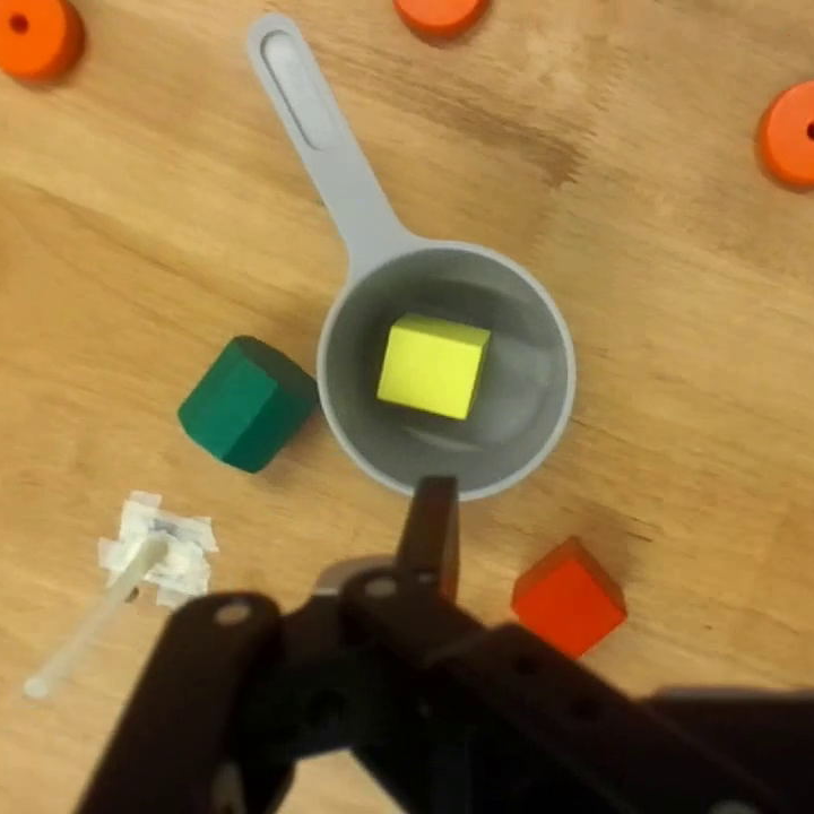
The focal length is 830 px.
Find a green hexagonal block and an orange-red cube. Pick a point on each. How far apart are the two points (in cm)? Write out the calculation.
Green hexagonal block: at (247, 404), depth: about 29.8 cm
Orange-red cube: at (570, 599), depth: about 30.9 cm
Difference in the image plane: about 13.8 cm
Depth difference = 30.9 - 29.8 = 1.1 cm
Straight-line distance = sqrt(difference in the image plane^2 + depth difference^2) = sqrt(13.8^2 + 1.1^2) = 13.8 cm
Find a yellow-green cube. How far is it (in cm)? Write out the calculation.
Position in the image: (431, 366)
Edges: (383, 352), (478, 376)
Apparent span = sqrt((478 - 383)^2 + (376 - 352)^2) = 98 px
Real span: about 3.6 cm
Depth = focal length * real span / apparent span = 830 * 3.6 / 98 = 30.5 cm
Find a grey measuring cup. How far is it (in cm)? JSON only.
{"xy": [519, 415], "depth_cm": 32.8}
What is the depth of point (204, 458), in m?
0.340
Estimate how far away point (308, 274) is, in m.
0.328
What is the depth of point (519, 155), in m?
0.319
